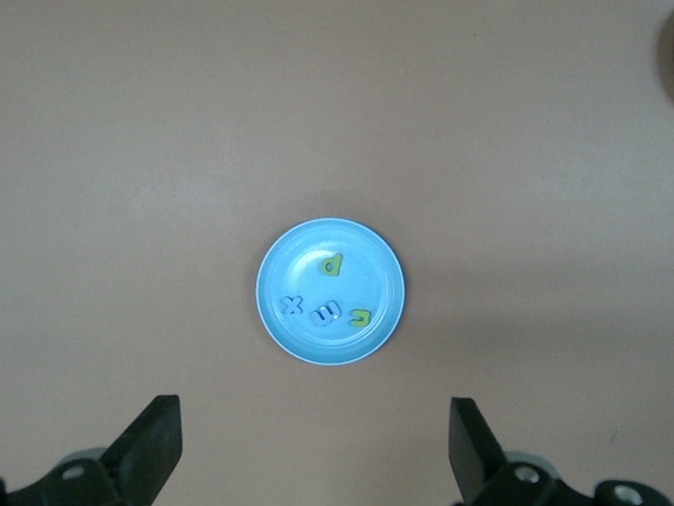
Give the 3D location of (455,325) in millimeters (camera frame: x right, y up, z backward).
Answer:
(167, -102, -638)

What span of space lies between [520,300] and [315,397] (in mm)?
319

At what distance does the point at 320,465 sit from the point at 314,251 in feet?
1.01

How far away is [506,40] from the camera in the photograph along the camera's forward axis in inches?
24.21

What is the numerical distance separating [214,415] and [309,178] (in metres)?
0.36

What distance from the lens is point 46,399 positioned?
25.61 inches

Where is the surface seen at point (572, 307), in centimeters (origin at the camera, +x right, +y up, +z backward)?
(33.2, -7.7, -63.6)

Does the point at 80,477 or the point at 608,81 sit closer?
the point at 80,477

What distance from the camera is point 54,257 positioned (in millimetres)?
638

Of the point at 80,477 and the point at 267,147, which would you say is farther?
the point at 267,147

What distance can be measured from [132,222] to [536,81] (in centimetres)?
59.2

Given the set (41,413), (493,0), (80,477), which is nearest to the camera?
(80,477)

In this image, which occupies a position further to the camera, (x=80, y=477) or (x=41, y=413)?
(x=41, y=413)

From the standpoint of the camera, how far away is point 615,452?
0.65 m

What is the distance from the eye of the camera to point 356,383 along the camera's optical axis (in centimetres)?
64.5

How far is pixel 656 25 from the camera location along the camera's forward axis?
61.2 cm

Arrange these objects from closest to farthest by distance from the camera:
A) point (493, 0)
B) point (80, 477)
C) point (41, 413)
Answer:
point (80, 477) < point (493, 0) < point (41, 413)

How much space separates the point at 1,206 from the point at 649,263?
91.1 cm

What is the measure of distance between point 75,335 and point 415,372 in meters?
0.48

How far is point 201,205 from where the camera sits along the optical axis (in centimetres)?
63.2

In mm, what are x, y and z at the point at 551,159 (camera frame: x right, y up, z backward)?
(297, 130, -624)

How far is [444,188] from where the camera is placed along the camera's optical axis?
628 mm

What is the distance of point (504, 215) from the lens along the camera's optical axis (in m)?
0.63
